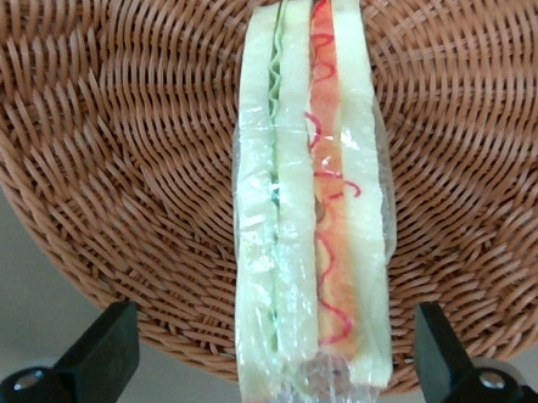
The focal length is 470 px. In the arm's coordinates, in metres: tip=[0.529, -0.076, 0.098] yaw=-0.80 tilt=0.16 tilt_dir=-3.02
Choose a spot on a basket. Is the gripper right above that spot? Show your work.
Basket: pixel (506, 104)
Going straight down, the gripper lands at: (279, 309)
Gap right in the image ≈ 0.093 m
Gap up in the image ≈ 0.057 m
Image right, in the arm's axes = (cos(yaw), sin(yaw)) = (cos(-0.80), sin(-0.80)) = (0.697, -0.717)
Image up, in the arm's axes = (-sin(yaw), cos(yaw)) = (0.717, 0.697)
Move = gap right × image right + gap up × image up = 0.093 × (0.697, -0.717) + 0.057 × (0.717, 0.697) = (0.106, -0.027) m
Goal = tip + move = (0.529, -0.076) + (0.106, -0.027) = (0.635, -0.103) m
Length of the move = √(0.106² + (-0.027)²) = 0.109 m
Lined up (within 0.02 m)? 0.109 ≥ 0.02, so no
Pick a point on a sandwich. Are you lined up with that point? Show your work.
Sandwich: pixel (310, 201)
Going straight down, the gripper lands at: (279, 309)
Gap right in the image ≈ 0.011 m
Gap up in the image ≈ 0.039 m
Image right, in the arm's axes = (cos(yaw), sin(yaw)) = (cos(-0.80), sin(-0.80)) = (0.697, -0.717)
Image up, in the arm's axes = (-sin(yaw), cos(yaw)) = (0.717, 0.697)
Move = gap right × image right + gap up × image up = 0.011 × (0.697, -0.717) + 0.039 × (0.717, 0.697) = (0.036, 0.019) m
Goal = tip + move = (0.529, -0.076) + (0.036, 0.019) = (0.565, -0.057) m
Length of the move = √(0.036² + 0.019²) = 0.041 m
Lined up (within 0.02 m)? 0.041 ≥ 0.02, so no
